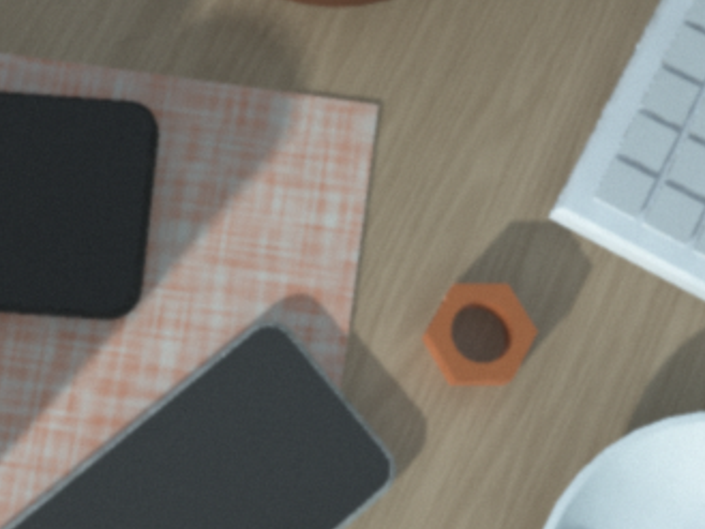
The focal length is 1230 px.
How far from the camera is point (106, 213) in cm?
42.0

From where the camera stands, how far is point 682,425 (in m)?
0.40

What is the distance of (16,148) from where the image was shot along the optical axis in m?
0.42

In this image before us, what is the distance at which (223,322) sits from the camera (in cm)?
42.3

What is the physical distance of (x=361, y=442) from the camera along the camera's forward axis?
40.9cm
